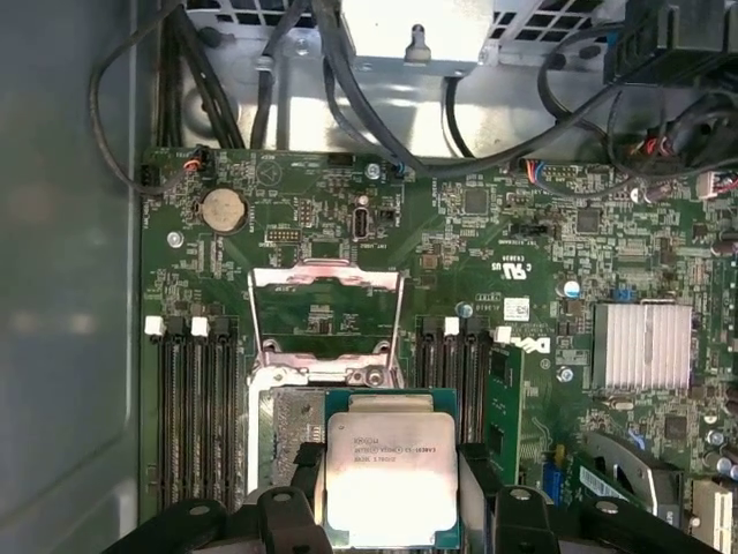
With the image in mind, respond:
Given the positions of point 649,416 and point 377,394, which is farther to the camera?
point 649,416

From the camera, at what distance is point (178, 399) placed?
0.220 m

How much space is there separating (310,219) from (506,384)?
120 mm

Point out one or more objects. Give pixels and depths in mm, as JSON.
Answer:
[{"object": "coin battery", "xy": [224, 210], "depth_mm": 215}, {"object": "cpu cover", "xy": [328, 274], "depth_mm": 221}, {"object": "finned heat sink", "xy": [642, 345], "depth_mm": 223}]

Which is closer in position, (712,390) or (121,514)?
(121,514)

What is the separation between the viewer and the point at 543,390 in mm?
232

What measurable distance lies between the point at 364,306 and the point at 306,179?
0.224 ft

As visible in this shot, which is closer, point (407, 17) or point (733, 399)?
point (407, 17)

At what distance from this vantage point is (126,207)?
208mm

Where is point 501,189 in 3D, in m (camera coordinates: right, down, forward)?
(0.067, -0.046, 0.228)

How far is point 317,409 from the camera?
22.2 centimetres

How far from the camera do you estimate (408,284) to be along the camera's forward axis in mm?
224

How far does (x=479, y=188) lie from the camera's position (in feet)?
0.748

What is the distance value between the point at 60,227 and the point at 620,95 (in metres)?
0.250

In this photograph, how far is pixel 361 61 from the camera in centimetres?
14.6

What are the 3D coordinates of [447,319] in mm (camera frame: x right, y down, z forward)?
(37, 17, 209)

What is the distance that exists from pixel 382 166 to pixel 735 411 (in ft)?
0.732

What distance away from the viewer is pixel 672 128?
8.66 inches
